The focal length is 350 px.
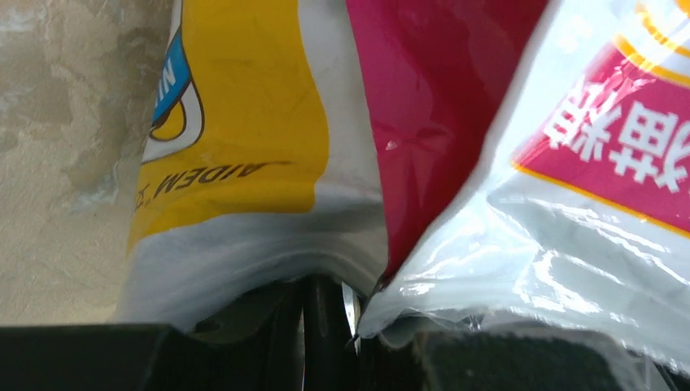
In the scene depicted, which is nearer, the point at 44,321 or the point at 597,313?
the point at 597,313

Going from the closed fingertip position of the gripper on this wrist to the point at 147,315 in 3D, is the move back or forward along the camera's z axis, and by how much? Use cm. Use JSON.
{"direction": "back", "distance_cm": 5.8}

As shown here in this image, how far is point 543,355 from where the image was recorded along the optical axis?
3.2 centimetres

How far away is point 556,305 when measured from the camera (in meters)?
0.080

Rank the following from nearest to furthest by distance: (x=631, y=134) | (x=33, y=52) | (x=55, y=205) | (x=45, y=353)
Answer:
(x=45, y=353), (x=631, y=134), (x=33, y=52), (x=55, y=205)

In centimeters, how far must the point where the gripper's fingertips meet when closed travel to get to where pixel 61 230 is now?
12.0

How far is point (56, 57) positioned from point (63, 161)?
0.135ft

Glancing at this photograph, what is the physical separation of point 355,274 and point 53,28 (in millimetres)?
136

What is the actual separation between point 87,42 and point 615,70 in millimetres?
168

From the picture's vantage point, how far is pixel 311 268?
0.092 meters

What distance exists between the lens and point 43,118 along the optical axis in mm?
131

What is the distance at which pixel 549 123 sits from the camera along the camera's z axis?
0.071 m

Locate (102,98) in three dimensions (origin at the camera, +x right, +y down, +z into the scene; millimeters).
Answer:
(-102, -41, 143)

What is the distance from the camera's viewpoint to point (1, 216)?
0.134 metres

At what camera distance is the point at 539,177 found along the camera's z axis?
0.244ft

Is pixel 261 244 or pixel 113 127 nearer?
pixel 261 244

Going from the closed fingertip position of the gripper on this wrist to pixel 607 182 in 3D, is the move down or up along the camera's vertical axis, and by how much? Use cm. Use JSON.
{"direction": "up", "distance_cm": 2.8}

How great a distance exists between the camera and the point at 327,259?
0.299 feet

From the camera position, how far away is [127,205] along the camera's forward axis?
0.171m

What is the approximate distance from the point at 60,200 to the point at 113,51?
0.219 feet

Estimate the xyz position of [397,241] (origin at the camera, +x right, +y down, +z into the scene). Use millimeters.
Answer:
(10, 9, 75)

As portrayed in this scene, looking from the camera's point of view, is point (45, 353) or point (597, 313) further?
point (597, 313)

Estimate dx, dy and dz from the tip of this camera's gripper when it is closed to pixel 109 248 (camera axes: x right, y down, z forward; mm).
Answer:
(-113, 0, 25)

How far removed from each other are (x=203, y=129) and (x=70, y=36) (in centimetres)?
7.9

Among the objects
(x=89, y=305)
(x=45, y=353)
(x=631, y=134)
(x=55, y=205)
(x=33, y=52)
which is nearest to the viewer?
(x=45, y=353)

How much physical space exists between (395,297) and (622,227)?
0.172 feet

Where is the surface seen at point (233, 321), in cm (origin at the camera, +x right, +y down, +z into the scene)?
(-2.5, 2.6, 7.4)
